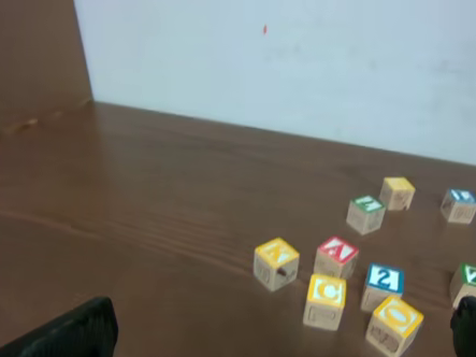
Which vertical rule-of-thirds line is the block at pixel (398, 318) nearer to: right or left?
Right
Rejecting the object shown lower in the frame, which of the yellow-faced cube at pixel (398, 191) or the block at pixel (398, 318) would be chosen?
The yellow-faced cube
